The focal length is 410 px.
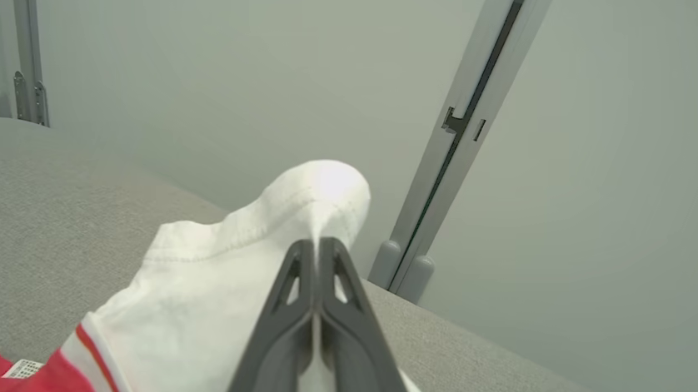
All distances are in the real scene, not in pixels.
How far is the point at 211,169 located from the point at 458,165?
0.513 metres

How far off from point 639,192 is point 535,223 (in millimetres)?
139

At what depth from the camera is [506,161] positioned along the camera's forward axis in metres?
0.663

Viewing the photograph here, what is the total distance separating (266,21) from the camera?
724 millimetres

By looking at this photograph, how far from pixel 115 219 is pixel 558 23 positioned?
604 millimetres

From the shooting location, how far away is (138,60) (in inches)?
33.31

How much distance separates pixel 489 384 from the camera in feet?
1.199

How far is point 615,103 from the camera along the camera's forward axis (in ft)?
1.932

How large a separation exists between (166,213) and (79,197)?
9.3cm

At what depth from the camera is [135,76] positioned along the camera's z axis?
86.5 centimetres

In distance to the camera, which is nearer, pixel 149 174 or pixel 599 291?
pixel 149 174

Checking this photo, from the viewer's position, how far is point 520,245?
27.39 inches

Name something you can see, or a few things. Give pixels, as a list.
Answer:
- white cloth (236,301)

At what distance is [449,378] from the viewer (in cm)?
35.5

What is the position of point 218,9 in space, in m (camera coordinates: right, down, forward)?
(-0.239, -0.343, 0.746)

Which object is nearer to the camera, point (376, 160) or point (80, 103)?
point (376, 160)

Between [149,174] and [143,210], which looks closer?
[143,210]

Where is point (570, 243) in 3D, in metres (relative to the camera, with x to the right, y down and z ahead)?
(0.340, 0.075, 0.667)
